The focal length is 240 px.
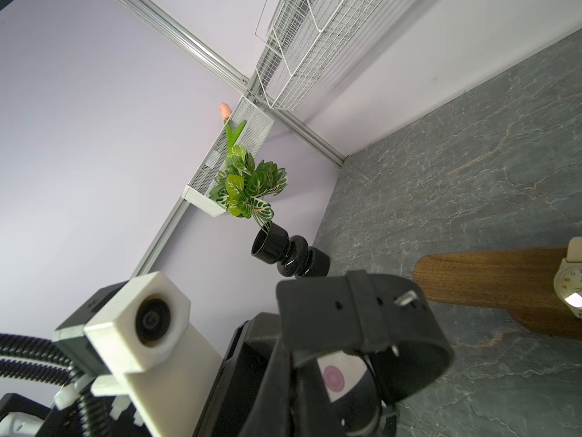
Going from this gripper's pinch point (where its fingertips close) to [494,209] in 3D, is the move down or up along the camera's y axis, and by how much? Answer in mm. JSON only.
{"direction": "up", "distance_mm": 60}

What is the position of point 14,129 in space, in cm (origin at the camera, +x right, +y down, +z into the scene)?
(-62.6, -18.7, 54.5)

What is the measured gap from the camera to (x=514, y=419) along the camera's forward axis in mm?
233

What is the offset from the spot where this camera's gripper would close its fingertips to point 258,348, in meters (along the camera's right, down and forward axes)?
(-0.020, 0.024, 0.052)

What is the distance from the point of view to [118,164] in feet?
2.028

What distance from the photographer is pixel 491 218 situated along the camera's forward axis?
33.4 cm

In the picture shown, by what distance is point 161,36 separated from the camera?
28.08 inches

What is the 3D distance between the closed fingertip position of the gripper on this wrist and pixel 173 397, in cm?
6.4

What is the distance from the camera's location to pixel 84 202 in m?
0.577

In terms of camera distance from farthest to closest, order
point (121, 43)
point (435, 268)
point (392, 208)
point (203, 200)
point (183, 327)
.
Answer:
point (121, 43), point (203, 200), point (392, 208), point (435, 268), point (183, 327)

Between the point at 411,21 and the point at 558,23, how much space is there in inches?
8.36

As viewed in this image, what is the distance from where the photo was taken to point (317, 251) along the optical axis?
62.6 centimetres

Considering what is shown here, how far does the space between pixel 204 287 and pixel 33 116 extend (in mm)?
549

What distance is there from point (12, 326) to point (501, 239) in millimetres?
871

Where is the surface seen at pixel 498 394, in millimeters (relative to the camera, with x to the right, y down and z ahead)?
(208, 165, 249)

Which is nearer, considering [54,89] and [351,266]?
[351,266]

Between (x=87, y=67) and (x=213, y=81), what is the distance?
316mm

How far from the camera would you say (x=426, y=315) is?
8.3cm

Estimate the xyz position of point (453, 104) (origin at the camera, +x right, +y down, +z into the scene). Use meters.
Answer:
(0.340, -0.222, 0.508)

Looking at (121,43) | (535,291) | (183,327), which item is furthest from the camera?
(121,43)

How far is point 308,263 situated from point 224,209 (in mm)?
232

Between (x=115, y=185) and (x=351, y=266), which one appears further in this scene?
(x=115, y=185)

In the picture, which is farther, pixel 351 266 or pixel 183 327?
pixel 351 266

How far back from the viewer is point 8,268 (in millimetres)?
506

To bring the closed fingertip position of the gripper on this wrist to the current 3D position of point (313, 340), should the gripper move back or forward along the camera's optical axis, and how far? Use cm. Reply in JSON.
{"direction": "back", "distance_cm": 2.5}

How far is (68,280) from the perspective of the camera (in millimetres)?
543

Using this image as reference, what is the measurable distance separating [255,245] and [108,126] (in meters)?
0.474
